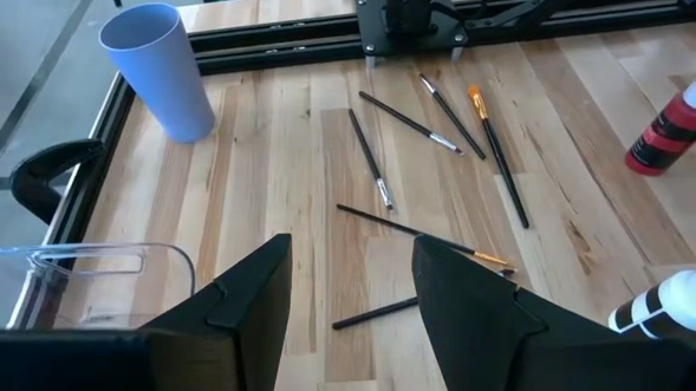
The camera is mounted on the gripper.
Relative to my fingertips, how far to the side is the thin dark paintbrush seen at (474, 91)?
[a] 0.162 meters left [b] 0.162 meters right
b

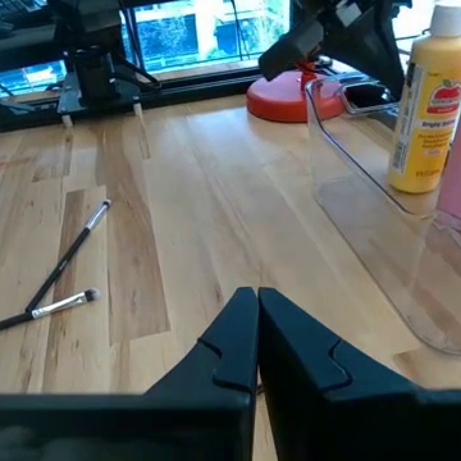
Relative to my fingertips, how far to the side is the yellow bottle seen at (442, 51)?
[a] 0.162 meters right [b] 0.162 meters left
a

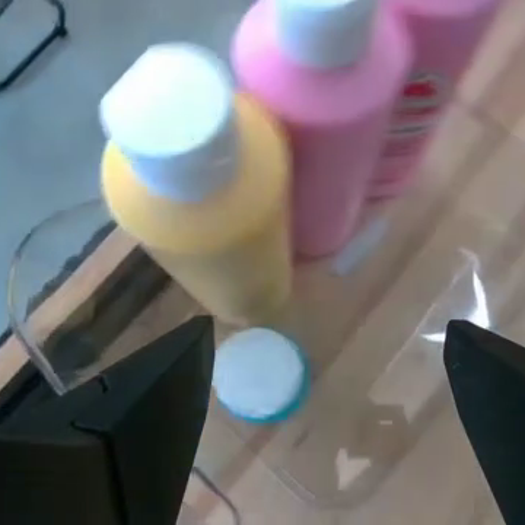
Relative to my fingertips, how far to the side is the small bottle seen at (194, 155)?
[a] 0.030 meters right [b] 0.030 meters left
b

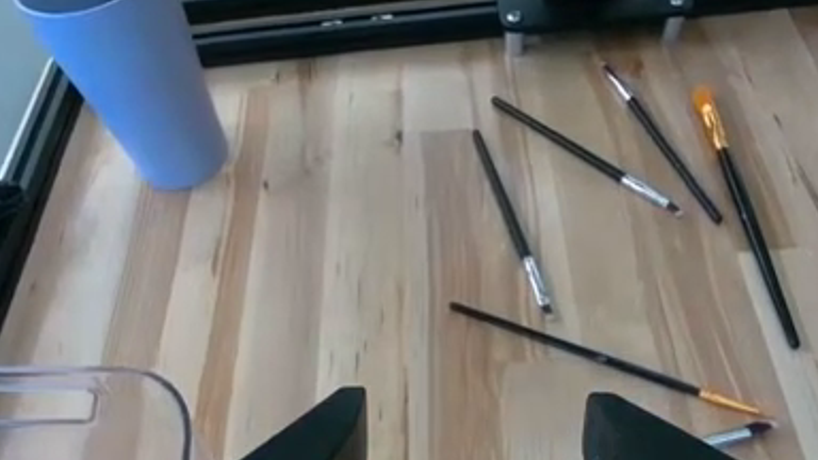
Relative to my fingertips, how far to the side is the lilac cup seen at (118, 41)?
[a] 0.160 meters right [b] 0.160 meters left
b

